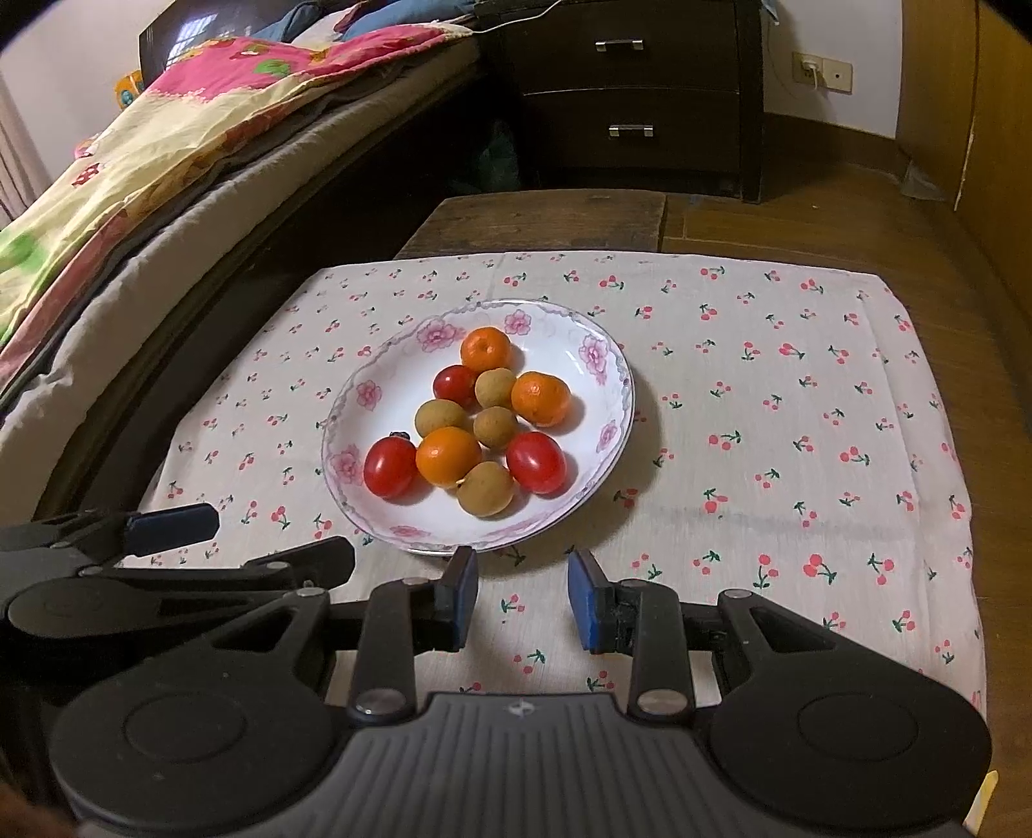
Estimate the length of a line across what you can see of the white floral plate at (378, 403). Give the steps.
True size: about 18.0 cm
Opposite edges: (330, 491), (627, 364)
Size in the image = sqrt((627 - 330)^2 + (491 - 364)^2) = 323 px
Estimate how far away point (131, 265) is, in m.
0.30
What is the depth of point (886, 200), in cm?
82.5
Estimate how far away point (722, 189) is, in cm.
87.8
